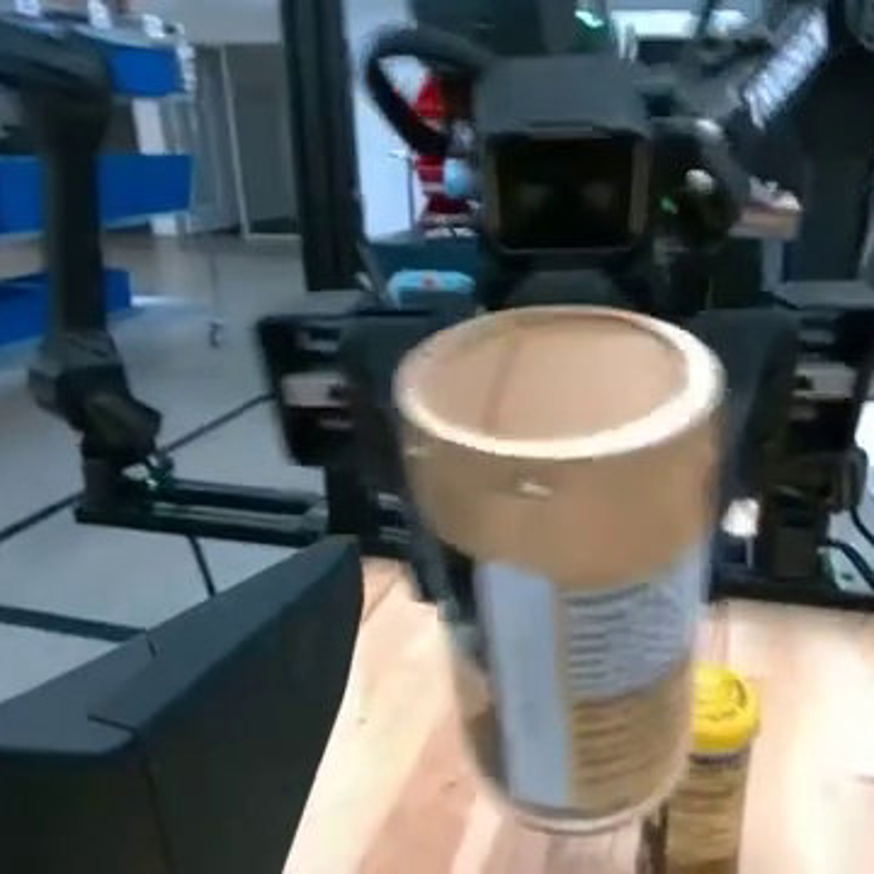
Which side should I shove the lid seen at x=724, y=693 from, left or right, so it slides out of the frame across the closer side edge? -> left
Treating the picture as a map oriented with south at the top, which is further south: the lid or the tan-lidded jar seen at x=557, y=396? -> the tan-lidded jar
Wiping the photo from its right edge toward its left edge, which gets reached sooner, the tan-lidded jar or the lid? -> the lid
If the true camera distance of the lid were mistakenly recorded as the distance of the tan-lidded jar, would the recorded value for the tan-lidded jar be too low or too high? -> too high
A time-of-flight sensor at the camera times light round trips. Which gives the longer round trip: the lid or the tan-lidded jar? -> the lid
